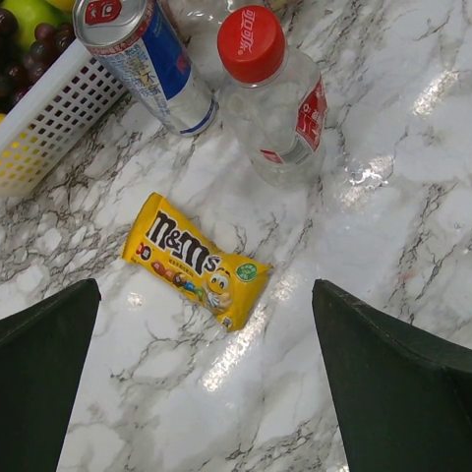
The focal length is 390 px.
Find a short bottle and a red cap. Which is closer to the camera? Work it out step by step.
Short bottle: pixel (272, 100), depth ≈ 19.5 cm
Red cap: pixel (251, 38), depth ≈ 16.8 cm
Compare the depths: 16.8 < 19.5
Closer: red cap
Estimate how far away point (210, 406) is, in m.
0.31
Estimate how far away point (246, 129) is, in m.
0.22
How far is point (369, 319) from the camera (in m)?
0.10
